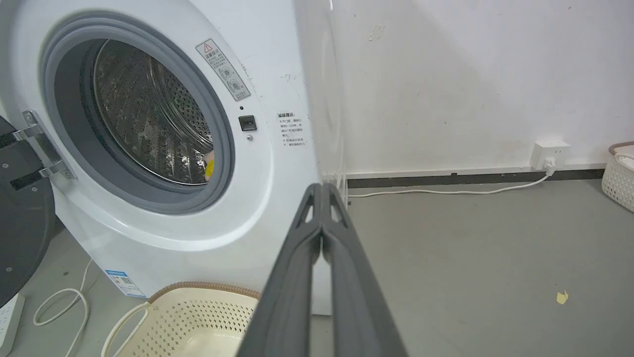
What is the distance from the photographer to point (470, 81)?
28.91 inches

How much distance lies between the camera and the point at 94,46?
400 mm

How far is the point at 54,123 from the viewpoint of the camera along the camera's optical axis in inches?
15.86

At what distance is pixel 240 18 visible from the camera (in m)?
0.26

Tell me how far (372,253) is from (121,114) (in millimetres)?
727

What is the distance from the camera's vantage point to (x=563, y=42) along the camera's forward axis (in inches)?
25.43

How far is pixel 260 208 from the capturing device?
406mm

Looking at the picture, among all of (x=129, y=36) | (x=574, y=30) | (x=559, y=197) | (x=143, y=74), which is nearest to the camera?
(x=129, y=36)

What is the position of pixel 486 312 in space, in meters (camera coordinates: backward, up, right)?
(-0.526, -0.308, 0.384)

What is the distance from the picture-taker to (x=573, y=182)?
819 millimetres

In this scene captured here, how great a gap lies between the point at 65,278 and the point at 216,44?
1.02 metres

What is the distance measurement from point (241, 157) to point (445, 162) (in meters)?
0.77

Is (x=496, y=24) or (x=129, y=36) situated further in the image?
(x=496, y=24)

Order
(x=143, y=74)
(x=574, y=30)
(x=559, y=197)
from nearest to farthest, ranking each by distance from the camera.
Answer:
1. (x=143, y=74)
2. (x=574, y=30)
3. (x=559, y=197)

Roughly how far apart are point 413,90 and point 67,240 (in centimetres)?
147.7

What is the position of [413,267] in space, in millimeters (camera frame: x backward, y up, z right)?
(-655, -249, 268)

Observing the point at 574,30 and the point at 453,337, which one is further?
the point at 574,30

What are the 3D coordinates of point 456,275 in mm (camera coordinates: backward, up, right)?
(-612, -258, 362)

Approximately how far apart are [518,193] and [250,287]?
0.92 metres

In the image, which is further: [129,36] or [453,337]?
[453,337]

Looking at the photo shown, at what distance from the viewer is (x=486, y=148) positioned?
830 mm

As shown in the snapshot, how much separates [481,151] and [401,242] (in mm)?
440

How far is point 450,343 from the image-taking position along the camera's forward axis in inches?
19.17
